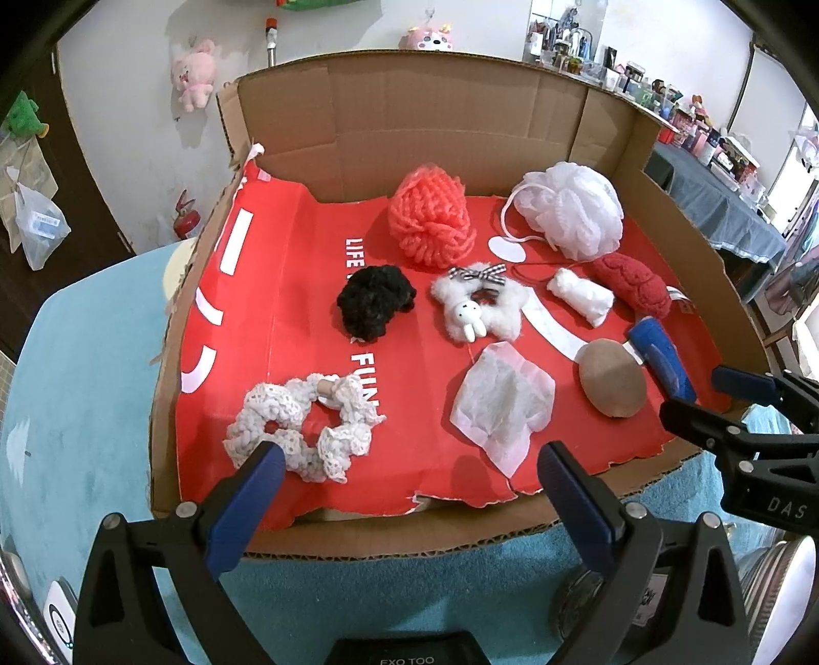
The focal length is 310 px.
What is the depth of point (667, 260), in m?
0.20
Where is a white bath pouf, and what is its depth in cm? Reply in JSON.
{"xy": [574, 206], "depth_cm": 19.5}
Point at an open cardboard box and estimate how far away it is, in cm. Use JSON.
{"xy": [511, 117], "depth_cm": 19.3}
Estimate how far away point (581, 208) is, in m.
0.19
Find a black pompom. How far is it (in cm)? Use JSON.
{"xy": [376, 302], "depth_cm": 16.4}
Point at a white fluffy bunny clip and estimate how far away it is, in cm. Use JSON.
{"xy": [475, 307], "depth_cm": 16.9}
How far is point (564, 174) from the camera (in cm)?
19.9
